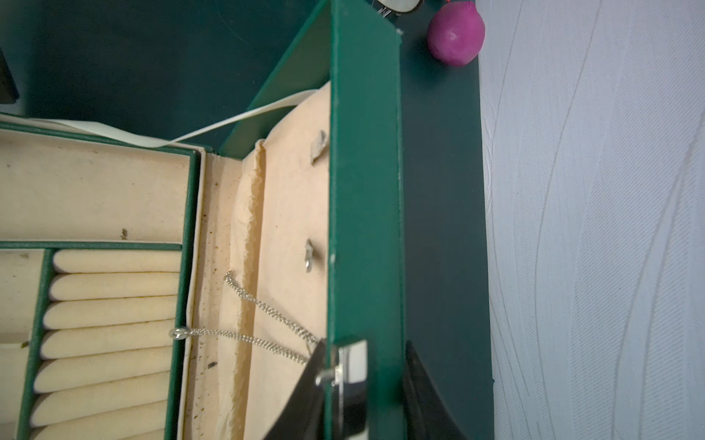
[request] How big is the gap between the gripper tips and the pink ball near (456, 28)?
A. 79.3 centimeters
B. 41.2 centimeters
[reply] B
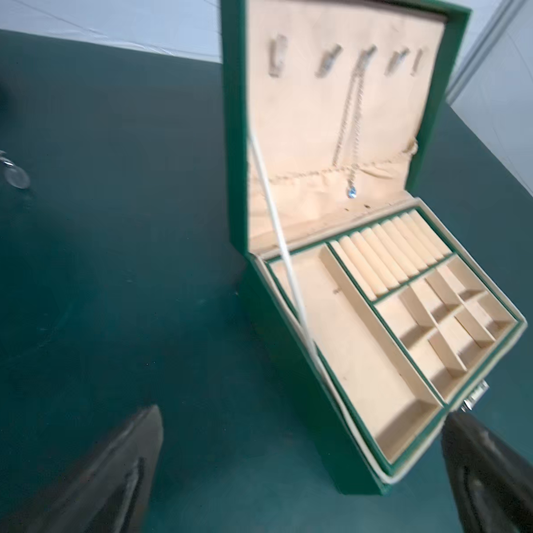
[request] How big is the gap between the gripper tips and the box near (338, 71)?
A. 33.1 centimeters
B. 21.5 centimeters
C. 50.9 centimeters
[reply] B
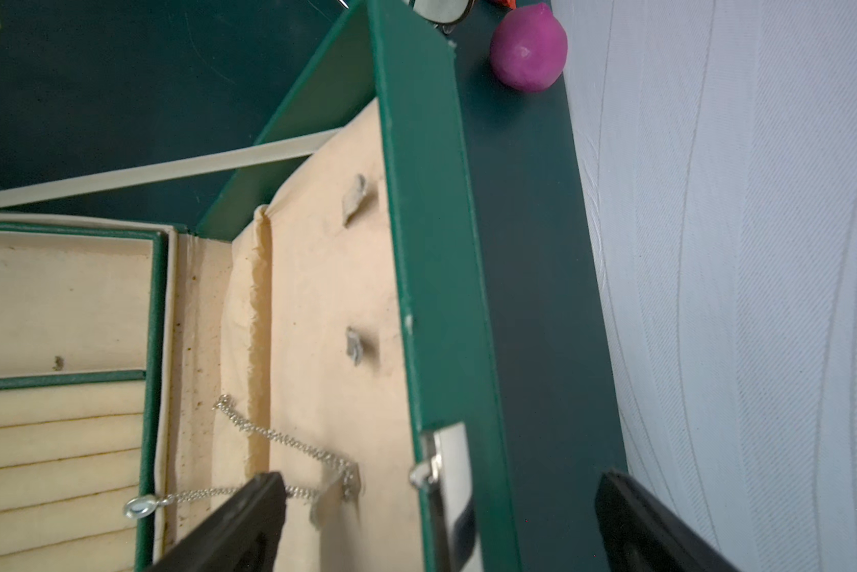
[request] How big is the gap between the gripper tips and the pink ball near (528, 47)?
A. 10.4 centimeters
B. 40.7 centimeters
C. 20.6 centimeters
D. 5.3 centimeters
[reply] B
